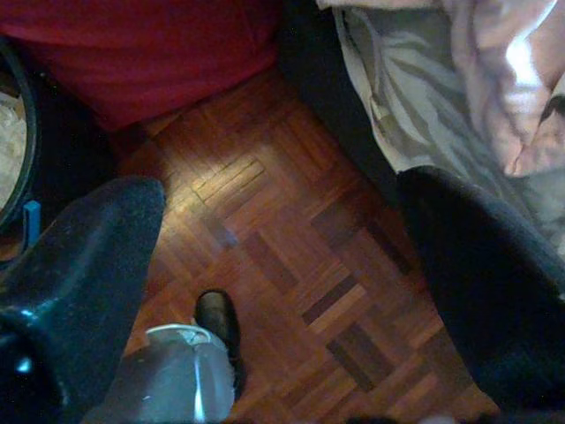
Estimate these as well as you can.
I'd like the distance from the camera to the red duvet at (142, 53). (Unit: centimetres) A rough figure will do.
The picture puts the red duvet at (142, 53) at a depth of 45 centimetres.
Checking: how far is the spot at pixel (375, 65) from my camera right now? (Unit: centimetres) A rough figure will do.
Along the camera's viewing axis, the spot at pixel (375, 65) is 37 centimetres out.
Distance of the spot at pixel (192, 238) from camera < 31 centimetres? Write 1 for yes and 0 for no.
0
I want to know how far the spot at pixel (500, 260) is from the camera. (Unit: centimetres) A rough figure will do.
The spot at pixel (500, 260) appears at a camera distance of 6 centimetres.
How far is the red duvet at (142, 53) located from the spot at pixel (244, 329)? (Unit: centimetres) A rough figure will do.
The distance separating the red duvet at (142, 53) and the spot at pixel (244, 329) is roughly 47 centimetres.
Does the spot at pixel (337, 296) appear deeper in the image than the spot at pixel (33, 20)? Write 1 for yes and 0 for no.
1
